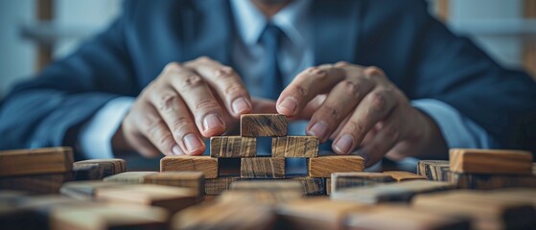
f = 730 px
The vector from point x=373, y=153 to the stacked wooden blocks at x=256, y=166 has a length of 15.9 centimeters.
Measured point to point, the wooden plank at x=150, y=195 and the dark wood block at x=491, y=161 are 20.7 centimeters apart.
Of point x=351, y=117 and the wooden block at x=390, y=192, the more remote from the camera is point x=351, y=117.
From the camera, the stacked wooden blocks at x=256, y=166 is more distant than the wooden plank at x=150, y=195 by 9.0 centimeters.
